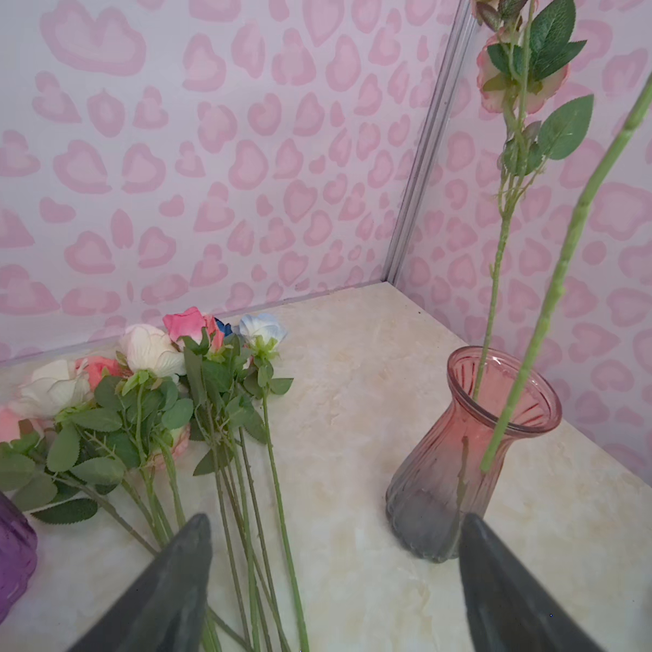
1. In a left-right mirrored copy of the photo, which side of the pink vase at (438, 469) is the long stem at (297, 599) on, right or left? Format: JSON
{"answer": "right"}
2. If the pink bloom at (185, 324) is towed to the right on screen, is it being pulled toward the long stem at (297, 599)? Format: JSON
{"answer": "yes"}
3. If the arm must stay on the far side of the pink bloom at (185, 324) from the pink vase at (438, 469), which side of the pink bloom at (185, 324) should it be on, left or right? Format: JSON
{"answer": "left"}
